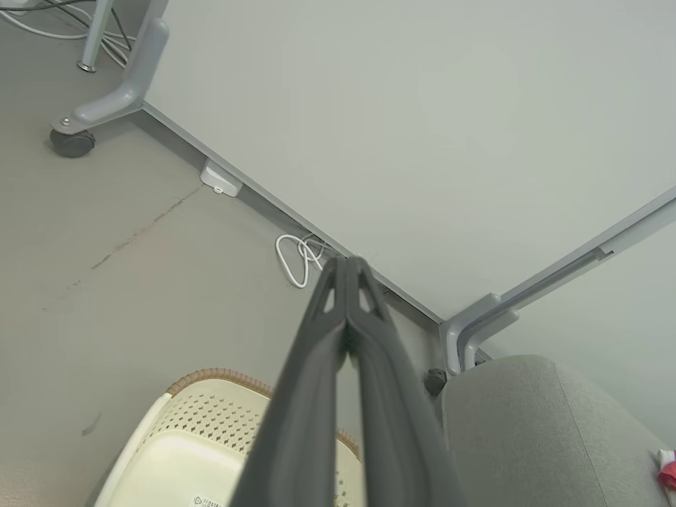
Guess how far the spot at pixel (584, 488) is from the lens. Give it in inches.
16.3

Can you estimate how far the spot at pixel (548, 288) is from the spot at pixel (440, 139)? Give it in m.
0.481

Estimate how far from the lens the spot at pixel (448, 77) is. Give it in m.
0.603

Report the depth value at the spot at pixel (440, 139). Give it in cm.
67.0

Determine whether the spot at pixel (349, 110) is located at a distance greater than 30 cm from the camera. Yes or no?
yes

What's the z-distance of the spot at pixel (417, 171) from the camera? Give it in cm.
71.9

